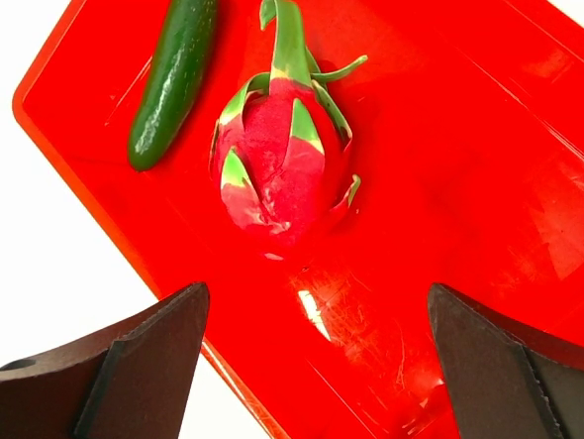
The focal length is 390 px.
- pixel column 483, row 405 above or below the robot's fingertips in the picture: Below.
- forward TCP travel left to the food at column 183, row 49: 0.233 meters.
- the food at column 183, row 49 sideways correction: Left by 0.106 meters.
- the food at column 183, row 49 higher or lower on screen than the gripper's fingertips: Higher.
